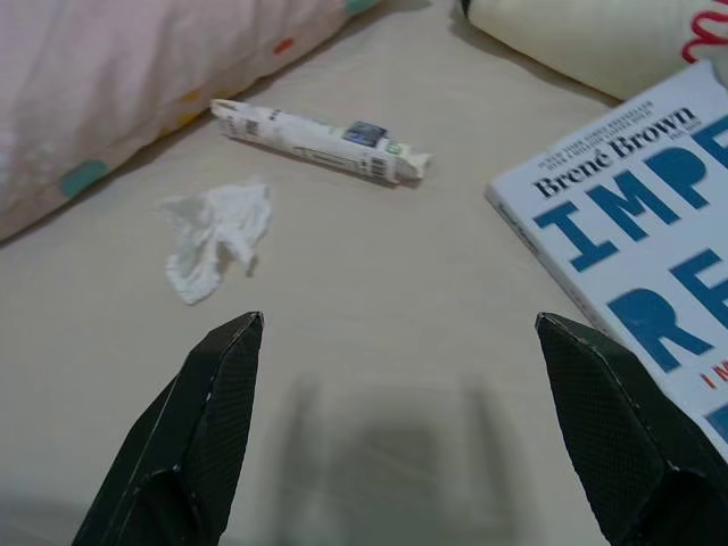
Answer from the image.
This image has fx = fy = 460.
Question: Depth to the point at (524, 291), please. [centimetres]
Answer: The camera is 23.9 centimetres from the point at (524, 291).

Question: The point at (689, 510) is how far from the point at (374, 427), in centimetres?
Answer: Around 15.2 centimetres.

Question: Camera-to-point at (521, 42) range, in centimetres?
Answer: It's roughly 32.5 centimetres from the lens.

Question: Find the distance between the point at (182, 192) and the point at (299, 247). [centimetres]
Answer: I'd say 8.7 centimetres.

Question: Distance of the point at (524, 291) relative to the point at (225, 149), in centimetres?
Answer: It's about 20.6 centimetres.

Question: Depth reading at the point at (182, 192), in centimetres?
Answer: 28.5 centimetres or so.

